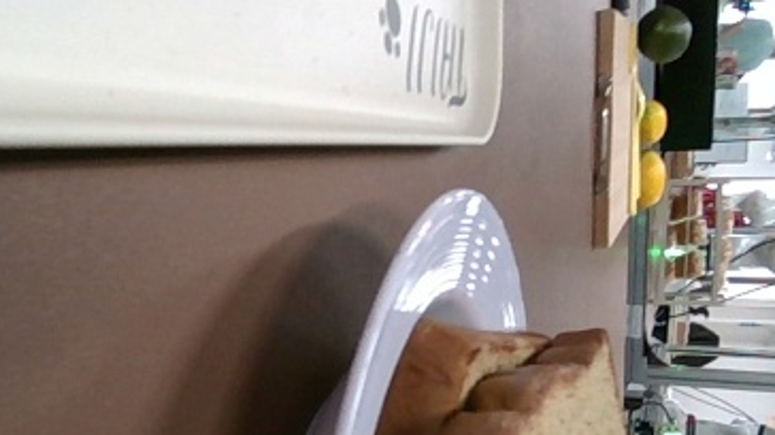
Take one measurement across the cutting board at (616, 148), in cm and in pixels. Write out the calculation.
Actual size ≈ 23.4 cm
Edges: (615, 242), (619, 14)
Size in pixels = √((619 - 615)² + (242 - 14)²) = 228 px
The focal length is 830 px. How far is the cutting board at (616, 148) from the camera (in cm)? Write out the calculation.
Depth = focal length · actual size / size in pixels = 830 · 23.4 / 228 = 85.2 cm
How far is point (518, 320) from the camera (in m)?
0.298
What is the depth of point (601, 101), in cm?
80.7
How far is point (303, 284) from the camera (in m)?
0.211
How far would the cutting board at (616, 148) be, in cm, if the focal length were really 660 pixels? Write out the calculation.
Depth = focal length · actual size / size in pixels = 660 · 23.4 / 228 = 67.7 cm
